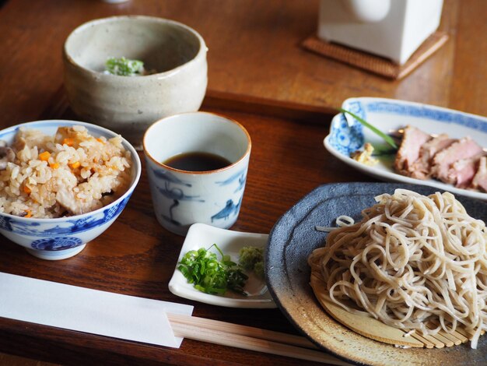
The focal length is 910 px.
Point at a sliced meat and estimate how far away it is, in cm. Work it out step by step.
Pixel: (453, 156)
Edges: (432, 174), (474, 141)
Size in the image = sqrt((474 - 432)^2 + (174 - 141)^2) = 53 px
Actual size: about 4.5 cm
Distance = focal length * actual size / size in the image = 910 * 4.5 / 53 = 77.3 cm
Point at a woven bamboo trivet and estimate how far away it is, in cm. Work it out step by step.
Pixel: (382, 329)
Edges: (313, 291), (463, 343)
Size in the image = sqrt((463 - 313)^2 + (343 - 291)^2) = 159 px
Actual size: about 10.6 cm
Distance = focal length * actual size / size in the image = 910 * 10.6 / 159 = 60.7 cm
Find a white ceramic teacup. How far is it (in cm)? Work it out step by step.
Pixel: (196, 185)
Edges: (185, 234), (199, 112)
Size in the image = sqrt((199 - 185)^2 + (234 - 112)^2) = 123 px
Actual size: about 9.3 cm
Distance = focal length * actual size / size in the image = 910 * 9.3 / 123 = 68.8 cm
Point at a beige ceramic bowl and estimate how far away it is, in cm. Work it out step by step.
Pixel: (134, 92)
Edges: (64, 78), (206, 67)
Size in the image = sqrt((206 - 64)^2 + (78 - 67)^2) = 142 px
Actual size: about 11.9 cm
Distance = focal length * actual size / size in the image = 910 * 11.9 / 142 = 76.3 cm
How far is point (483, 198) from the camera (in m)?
0.717
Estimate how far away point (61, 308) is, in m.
0.636
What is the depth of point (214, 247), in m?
0.679
